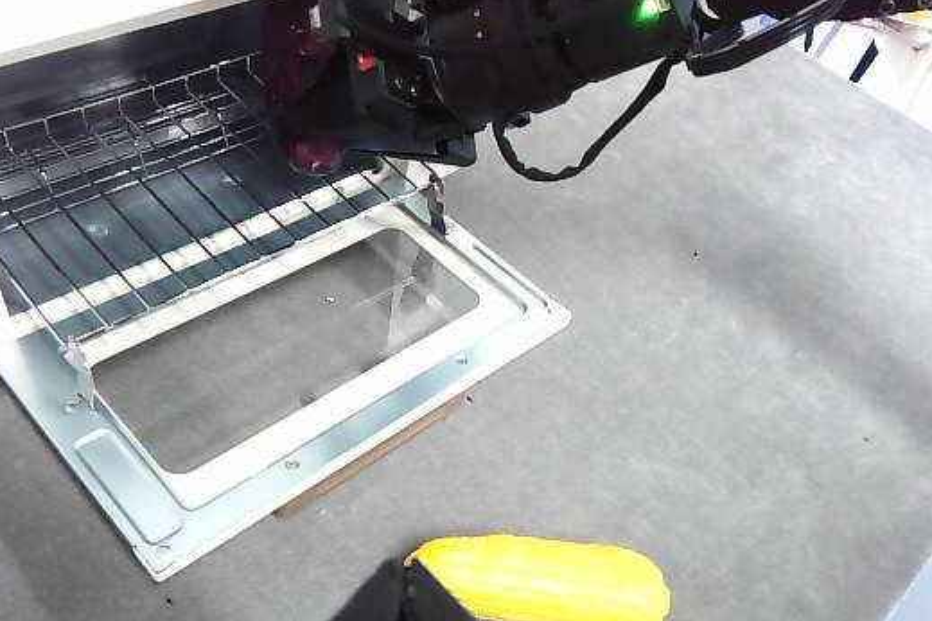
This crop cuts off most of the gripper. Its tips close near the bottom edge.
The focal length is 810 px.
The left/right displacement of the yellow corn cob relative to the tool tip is 4 in to the right.
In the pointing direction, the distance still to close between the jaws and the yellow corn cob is 10 in.
